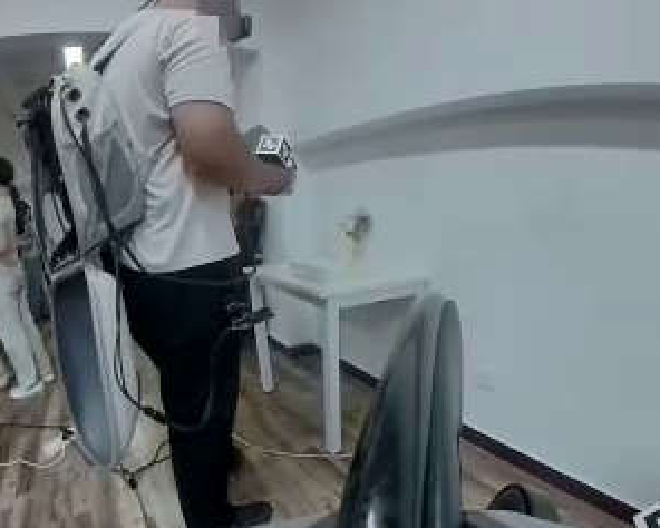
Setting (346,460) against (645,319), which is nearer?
(645,319)

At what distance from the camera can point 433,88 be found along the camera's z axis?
1332 millimetres

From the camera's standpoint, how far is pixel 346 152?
81.56 inches

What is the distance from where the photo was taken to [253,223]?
8.547 feet

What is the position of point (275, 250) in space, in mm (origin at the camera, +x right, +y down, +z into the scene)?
(-406, -103, 2601)

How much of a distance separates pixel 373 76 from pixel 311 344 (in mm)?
1808

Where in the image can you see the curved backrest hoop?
(400, 455)

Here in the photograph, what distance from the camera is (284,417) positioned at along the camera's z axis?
1717 mm

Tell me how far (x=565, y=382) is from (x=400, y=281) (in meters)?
0.823

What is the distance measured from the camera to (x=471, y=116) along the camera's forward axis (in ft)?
4.422

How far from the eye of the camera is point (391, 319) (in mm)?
1791

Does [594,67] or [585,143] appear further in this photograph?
[585,143]

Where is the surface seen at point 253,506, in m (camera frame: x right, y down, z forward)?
(-0.324, 0.863, 1.038)

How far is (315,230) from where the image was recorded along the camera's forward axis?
2.403 metres

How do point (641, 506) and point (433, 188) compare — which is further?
point (433, 188)

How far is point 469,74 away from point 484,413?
1435mm

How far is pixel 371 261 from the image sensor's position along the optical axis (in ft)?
6.331

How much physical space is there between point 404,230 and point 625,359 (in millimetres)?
1162
